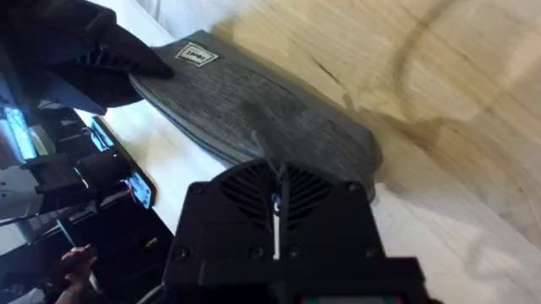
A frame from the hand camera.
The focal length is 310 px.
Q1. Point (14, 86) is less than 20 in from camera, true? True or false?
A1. True.

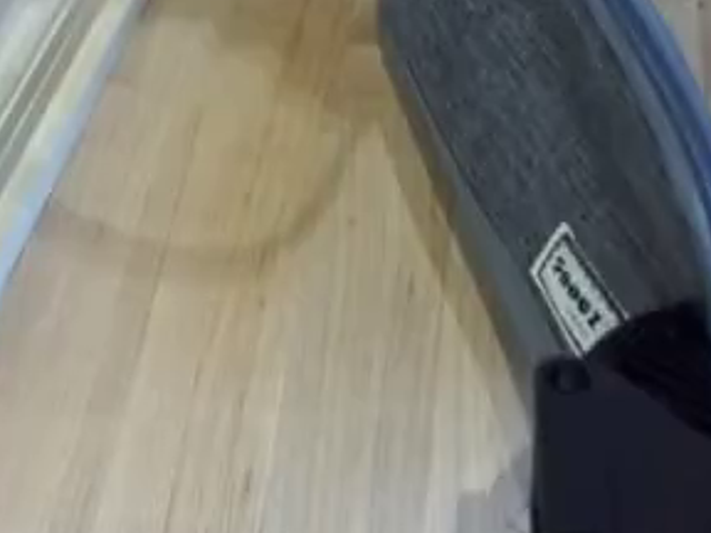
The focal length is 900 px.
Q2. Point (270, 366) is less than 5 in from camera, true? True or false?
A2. False.

